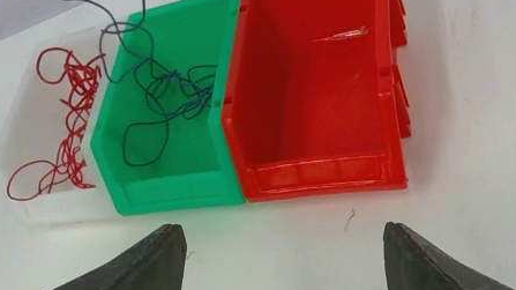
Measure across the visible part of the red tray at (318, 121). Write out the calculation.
True span ≈ 12.0 cm
Edges: (229, 80), (396, 65)
Span in the image = √((396 - 229)² + (80 - 65)²) = 168 px
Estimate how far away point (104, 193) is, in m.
0.42
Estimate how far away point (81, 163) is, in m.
0.50
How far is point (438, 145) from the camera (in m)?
0.36
